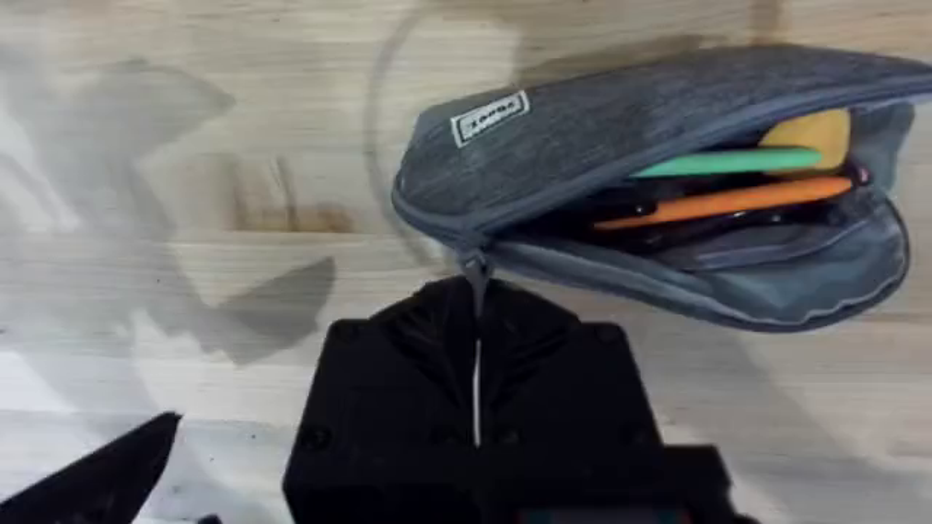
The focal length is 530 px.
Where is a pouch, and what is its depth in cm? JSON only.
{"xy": [516, 152], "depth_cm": 21.4}
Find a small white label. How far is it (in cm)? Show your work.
Pixel: (474, 122)
Opposite edges: (453, 134), (526, 98)
Apparent span = √((526 − 453)² + (134 − 98)²) = 81 px
True span ≈ 3.6 cm
Depth = focal length × true span ÷ apparent span = 530 × 3.6 ÷ 81 = 23.6 cm
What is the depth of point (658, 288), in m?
0.23
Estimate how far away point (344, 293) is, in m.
0.33
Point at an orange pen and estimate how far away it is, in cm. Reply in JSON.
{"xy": [797, 191], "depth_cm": 23.9}
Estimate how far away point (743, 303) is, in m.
0.23
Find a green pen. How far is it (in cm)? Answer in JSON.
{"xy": [768, 159], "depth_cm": 23.9}
